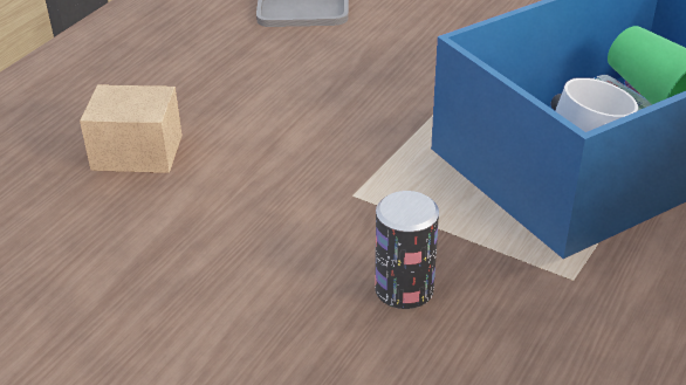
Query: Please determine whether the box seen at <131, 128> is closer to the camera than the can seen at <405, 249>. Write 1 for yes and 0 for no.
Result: 0
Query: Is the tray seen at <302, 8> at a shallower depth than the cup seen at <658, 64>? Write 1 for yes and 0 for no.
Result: 0
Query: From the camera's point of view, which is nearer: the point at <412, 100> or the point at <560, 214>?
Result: point at <560, 214>
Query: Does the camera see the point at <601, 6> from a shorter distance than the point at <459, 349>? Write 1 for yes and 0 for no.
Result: 0
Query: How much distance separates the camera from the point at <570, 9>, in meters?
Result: 1.30
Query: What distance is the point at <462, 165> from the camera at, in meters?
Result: 1.26
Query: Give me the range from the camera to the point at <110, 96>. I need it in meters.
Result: 1.28
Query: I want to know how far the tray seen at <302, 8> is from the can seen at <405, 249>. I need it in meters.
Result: 0.72
